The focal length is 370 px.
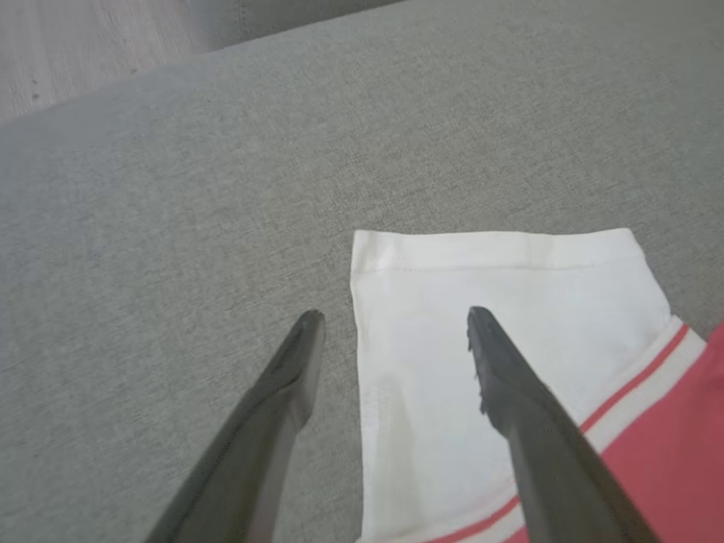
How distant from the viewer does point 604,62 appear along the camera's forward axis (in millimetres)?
207

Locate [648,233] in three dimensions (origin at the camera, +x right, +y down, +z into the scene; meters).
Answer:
(0.141, -0.019, 0.169)

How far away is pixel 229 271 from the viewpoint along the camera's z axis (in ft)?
0.545

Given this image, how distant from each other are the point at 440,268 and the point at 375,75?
4.65 inches

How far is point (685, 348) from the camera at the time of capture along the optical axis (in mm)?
150

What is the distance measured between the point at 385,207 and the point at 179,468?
0.449 feet

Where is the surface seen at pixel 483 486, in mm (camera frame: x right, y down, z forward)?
(48, 85, 137)

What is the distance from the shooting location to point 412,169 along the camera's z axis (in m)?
0.182

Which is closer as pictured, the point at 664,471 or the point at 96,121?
the point at 664,471

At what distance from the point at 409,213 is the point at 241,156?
0.286 ft

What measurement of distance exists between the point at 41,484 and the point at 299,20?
390 millimetres

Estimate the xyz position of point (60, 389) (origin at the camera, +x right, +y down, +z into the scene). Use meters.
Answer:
(-0.121, 0.048, 0.153)

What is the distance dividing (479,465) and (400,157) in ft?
0.472

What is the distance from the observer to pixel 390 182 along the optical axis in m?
0.180

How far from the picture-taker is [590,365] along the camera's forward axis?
147 mm

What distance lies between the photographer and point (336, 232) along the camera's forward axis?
171mm

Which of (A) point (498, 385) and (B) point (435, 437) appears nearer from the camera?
(A) point (498, 385)

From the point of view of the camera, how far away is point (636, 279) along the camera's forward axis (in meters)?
0.159

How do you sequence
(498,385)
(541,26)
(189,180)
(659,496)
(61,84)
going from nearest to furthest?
(498,385) → (659,496) → (189,180) → (541,26) → (61,84)

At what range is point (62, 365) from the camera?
6.13 inches

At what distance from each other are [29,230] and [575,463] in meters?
0.230

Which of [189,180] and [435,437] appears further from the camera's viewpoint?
[189,180]

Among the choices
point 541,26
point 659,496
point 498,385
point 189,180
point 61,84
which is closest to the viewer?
point 498,385
